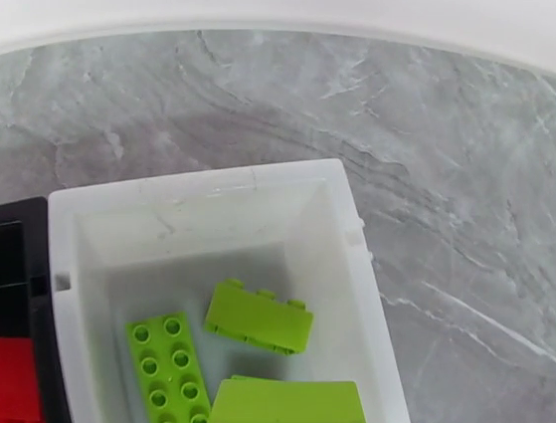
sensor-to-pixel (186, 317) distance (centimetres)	19.7
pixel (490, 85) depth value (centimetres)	34.2
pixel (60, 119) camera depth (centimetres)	23.6
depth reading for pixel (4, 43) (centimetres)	25.1
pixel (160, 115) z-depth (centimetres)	25.2
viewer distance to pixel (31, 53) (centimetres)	25.1
